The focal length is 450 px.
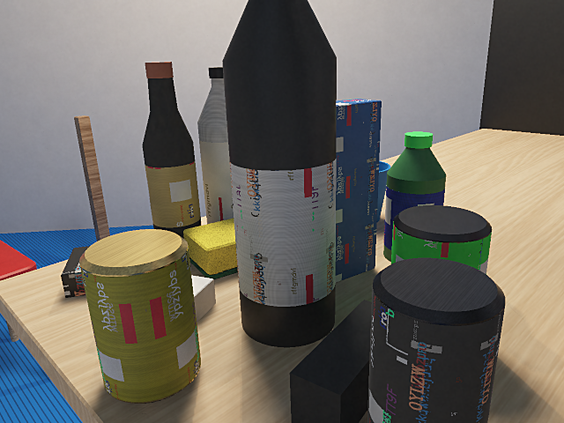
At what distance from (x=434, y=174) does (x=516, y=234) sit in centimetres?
19.6

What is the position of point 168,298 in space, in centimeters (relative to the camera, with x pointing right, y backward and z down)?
(-7.7, -30.8, 5.9)

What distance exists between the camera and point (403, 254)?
347mm

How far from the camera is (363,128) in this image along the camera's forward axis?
45.1cm

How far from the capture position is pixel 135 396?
1.054 feet

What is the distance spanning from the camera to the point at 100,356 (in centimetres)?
32.3

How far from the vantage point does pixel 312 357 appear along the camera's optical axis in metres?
0.305

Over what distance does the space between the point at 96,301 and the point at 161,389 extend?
80mm

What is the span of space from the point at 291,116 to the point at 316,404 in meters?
0.193

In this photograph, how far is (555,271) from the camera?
0.494 m

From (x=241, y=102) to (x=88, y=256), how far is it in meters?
0.151

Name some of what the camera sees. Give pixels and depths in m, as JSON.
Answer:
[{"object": "can", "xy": [143, 314], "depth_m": 0.301}, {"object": "block", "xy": [335, 374], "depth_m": 0.288}, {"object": "bottle", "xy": [169, 156], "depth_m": 0.523}]

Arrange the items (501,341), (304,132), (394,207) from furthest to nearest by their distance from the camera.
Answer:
(394,207) → (501,341) → (304,132)

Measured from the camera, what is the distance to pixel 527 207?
693mm

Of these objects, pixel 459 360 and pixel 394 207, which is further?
pixel 394 207

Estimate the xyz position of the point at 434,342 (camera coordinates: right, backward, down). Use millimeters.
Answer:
(71, -210, 61)

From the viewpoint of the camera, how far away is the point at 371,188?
1.572ft
